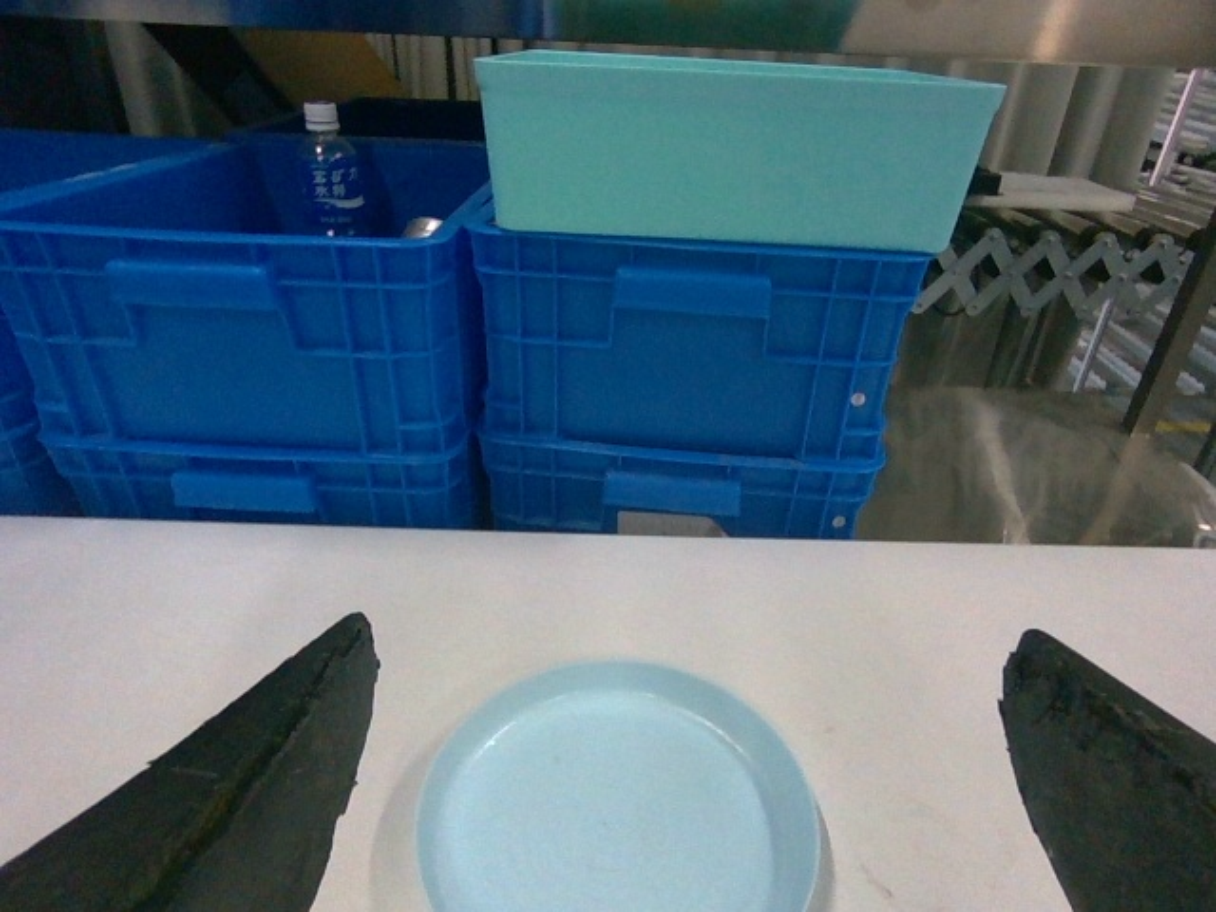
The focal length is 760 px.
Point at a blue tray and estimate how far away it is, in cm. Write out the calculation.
Location: (618, 800)
Opposite edges: (422, 786), (808, 786)
Size in pixels = 808 - 422 = 386 px
Real size ~ 18.9 cm
Depth = focal length * real size / size in pixels = 760 * 18.9 / 386 = 37.2 cm
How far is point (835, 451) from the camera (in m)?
0.577
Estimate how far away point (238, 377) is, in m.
0.527
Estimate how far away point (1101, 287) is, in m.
1.463
